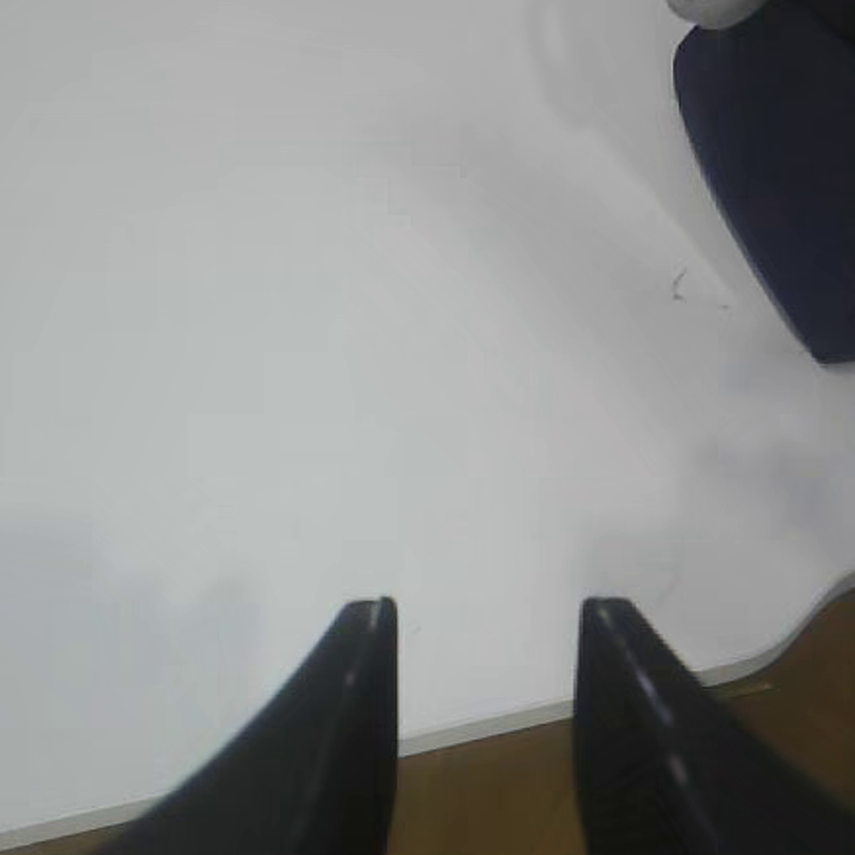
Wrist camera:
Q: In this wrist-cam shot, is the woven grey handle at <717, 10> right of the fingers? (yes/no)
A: yes
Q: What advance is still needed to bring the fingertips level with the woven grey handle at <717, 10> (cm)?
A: 30.8
